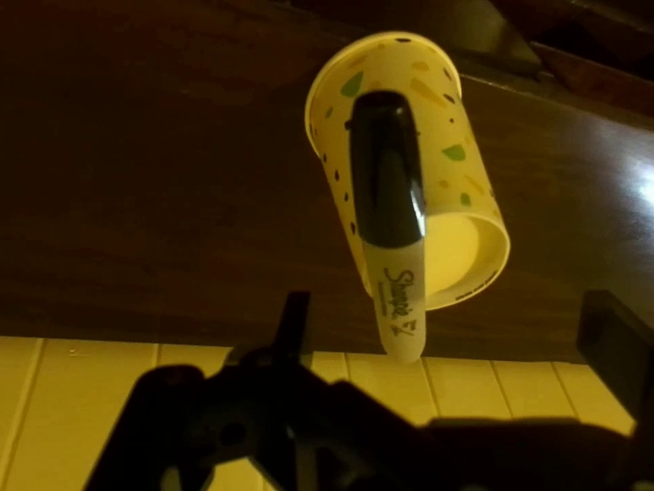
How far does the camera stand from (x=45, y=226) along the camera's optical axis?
0.971 feet

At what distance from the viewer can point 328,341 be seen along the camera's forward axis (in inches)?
16.91

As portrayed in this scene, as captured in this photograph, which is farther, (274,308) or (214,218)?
(274,308)

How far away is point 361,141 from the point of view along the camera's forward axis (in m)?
0.135

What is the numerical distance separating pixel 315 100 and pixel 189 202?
99 mm

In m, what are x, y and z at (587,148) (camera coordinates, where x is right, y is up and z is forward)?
(0.163, 0.061, 0.305)

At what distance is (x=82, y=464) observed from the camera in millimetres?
339

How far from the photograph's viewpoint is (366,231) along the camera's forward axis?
16.1cm

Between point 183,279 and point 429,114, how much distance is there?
210mm

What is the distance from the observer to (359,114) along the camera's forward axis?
0.427ft

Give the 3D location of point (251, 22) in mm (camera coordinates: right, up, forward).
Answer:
(-33, 99, 224)

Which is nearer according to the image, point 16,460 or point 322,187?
point 322,187

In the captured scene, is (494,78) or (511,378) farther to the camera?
(511,378)

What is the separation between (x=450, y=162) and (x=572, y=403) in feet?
1.406

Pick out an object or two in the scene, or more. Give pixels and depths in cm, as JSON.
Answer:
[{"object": "cup", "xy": [437, 160], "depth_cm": 18.8}, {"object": "marker", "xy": [388, 217], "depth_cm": 15.2}]

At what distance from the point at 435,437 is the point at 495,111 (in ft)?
0.765

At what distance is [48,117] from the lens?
0.811 feet

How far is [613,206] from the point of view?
0.349m
